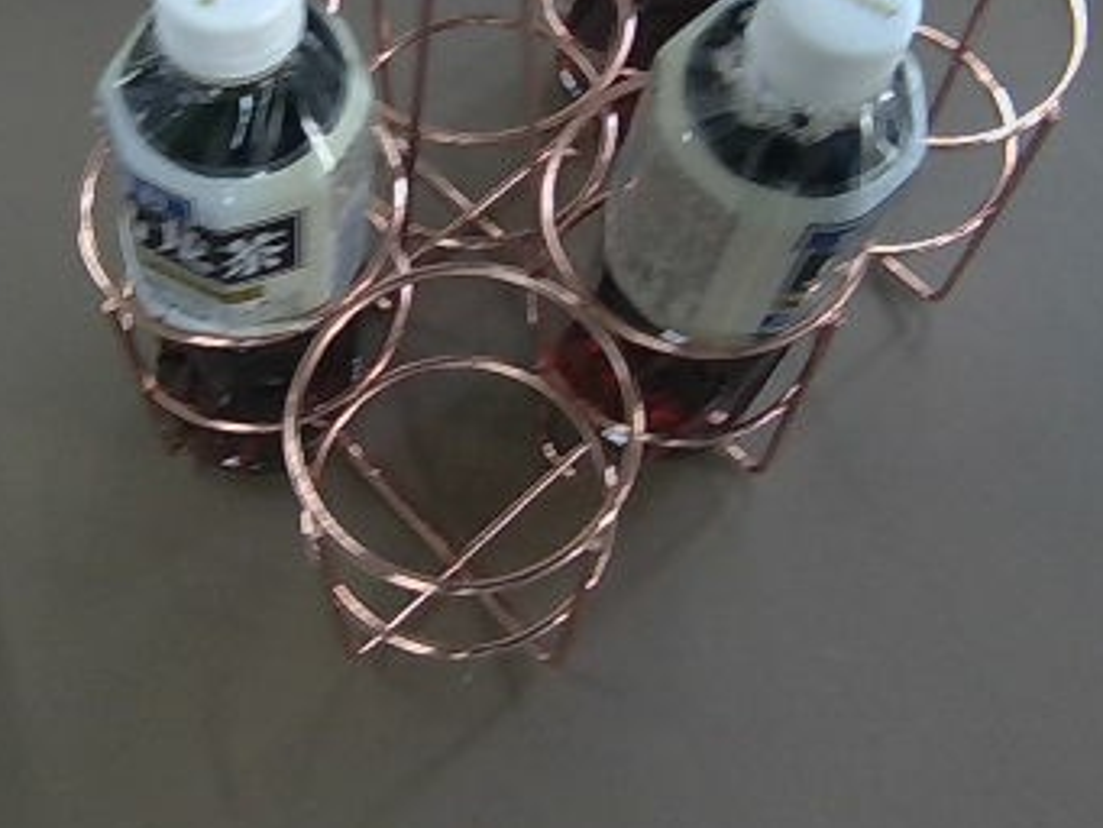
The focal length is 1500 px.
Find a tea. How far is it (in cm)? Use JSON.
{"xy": [228, 208], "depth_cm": 35.3}
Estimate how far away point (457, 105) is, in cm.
54.9
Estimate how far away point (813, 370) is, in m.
0.489
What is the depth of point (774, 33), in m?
0.317
